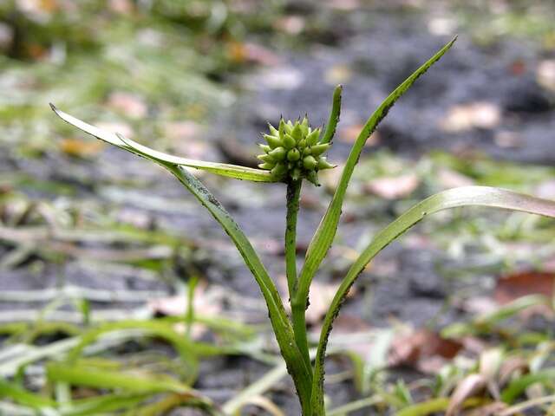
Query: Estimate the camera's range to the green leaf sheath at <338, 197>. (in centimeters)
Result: 15.8 centimetres
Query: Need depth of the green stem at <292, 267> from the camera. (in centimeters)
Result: 16.1 centimetres
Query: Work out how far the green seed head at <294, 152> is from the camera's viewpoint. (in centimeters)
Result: 15.3 centimetres
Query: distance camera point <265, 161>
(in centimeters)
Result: 15.6 centimetres
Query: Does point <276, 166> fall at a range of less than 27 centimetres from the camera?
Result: yes
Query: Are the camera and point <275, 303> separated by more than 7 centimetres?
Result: yes
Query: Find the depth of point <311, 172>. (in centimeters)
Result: 15.4 centimetres
